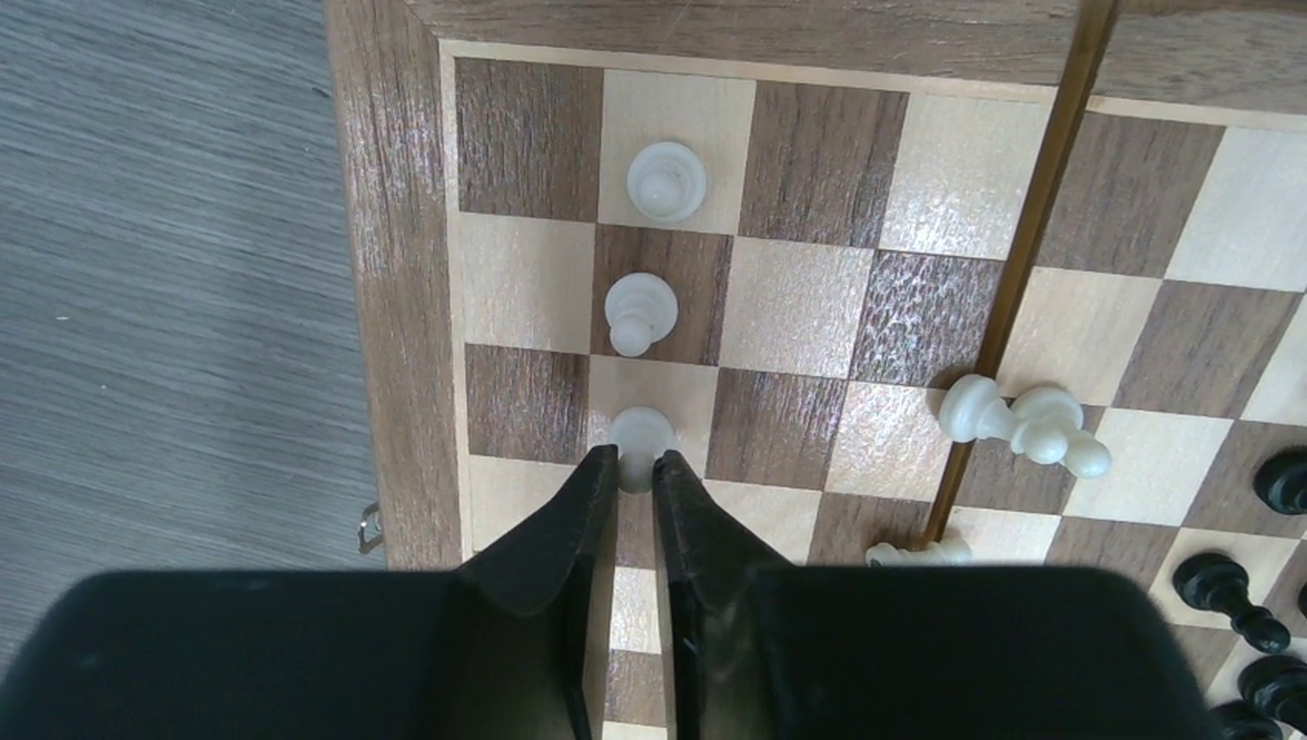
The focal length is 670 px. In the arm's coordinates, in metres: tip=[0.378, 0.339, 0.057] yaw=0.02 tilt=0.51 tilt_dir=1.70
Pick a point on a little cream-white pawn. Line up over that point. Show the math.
Little cream-white pawn: at (1036, 424)
Spot straight below the gripper: (634, 444)
Offset right in the picture: about 0.090 m
Offset up in the picture: about 0.008 m
Picture right, in the arm's axes = (cos(yaw), sin(yaw)) = (cos(0.02), sin(0.02)) = (1.000, 0.020)
Picture up, in the arm's axes = (-sin(yaw), cos(yaw)) = (-0.020, 1.000)
Move = offset right * picture right + offset up * picture up = 0.090 * (1.000, 0.020) + 0.008 * (-0.020, 1.000) = (0.090, 0.010) m
New position = tip + move = (0.378, 0.339) + (0.090, 0.010) = (0.468, 0.349) m
Length of the move = sqrt(0.090^2 + 0.010^2) = 0.091 m
Lined up to begin with (within 0.02 m)? 0.091 >= 0.02, so no
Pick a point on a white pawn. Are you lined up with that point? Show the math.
White pawn: at (641, 307)
Spot straight below the gripper: (634, 444)
Offset right in the picture: about 0.003 m
Offset up in the picture: about 0.033 m
Picture right, in the arm's axes = (cos(yaw), sin(yaw)) = (cos(0.02), sin(0.02)) = (1.000, 0.020)
Picture up, in the arm's axes = (-sin(yaw), cos(yaw)) = (-0.020, 1.000)
Move = offset right * picture right + offset up * picture up = 0.003 * (1.000, 0.020) + 0.033 * (-0.020, 1.000) = (0.002, 0.033) m
New position = tip + move = (0.378, 0.339) + (0.002, 0.033) = (0.380, 0.372) m
Length of the move = sqrt(0.002^2 + 0.033^2) = 0.033 m
Lined up (within 0.02 m)? 0.033 >= 0.02, so no
